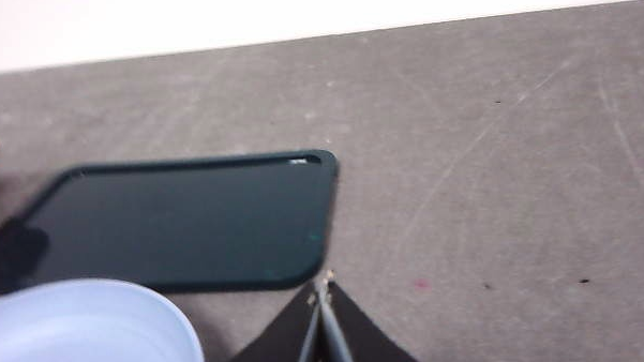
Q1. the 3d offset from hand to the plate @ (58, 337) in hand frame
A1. Left by 14.6 cm; down by 9.7 cm; forward by 12.0 cm

